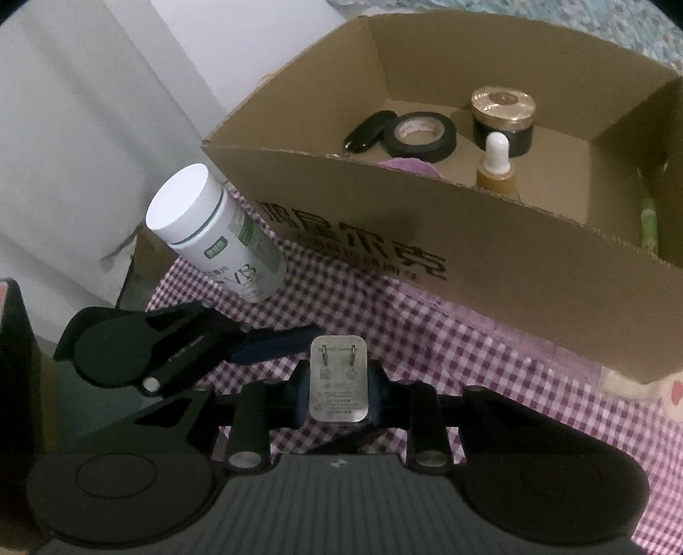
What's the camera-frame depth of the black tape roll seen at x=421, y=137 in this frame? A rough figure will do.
Roughly 0.26m from the viewpoint.
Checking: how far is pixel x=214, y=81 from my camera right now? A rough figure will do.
That's 0.63m.
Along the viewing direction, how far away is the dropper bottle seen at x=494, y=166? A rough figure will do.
The camera is 0.12m from the dropper bottle seen at x=494, y=166.
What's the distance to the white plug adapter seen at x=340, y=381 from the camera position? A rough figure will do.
Roughly 0.12m from the viewpoint.
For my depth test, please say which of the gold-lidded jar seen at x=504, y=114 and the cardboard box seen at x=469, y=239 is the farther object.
The gold-lidded jar is farther.
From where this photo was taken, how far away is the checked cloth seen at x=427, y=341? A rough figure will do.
The camera is 0.19m from the checked cloth seen at x=427, y=341.
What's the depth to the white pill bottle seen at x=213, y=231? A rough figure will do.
Estimated at 0.17m.
